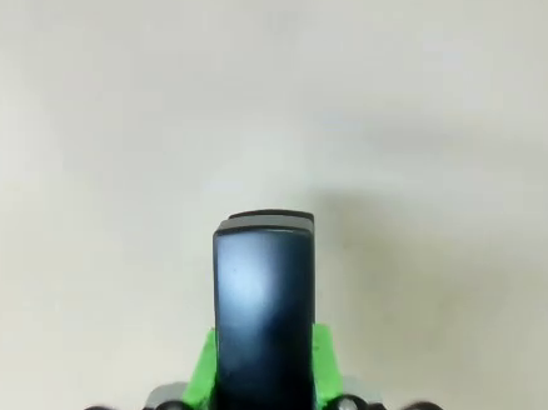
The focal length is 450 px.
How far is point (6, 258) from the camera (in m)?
0.334
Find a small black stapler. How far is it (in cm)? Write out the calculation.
Pixel: (264, 306)
Opposite edges: (217, 361), (312, 361)
Size in the image = 312 − 217 = 95 px
Actual size ≈ 2.7 cm
Distance = focal length × actual size ÷ size in the image = 450 × 2.7 ÷ 95 = 12.8 cm
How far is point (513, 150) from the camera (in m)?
0.217
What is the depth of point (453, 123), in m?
0.225
